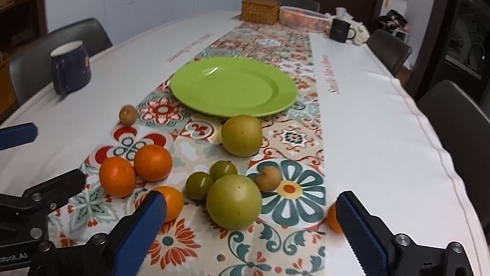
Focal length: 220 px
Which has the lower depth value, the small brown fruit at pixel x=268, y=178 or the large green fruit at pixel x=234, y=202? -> large green fruit
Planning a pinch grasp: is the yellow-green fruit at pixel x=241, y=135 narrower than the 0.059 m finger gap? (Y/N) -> Y
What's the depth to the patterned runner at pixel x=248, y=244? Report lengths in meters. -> 0.180
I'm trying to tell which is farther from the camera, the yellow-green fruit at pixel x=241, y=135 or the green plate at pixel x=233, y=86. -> green plate
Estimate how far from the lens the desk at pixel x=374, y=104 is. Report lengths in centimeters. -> 43.4
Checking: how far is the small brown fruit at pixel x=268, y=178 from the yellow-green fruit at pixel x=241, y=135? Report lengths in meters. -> 0.055
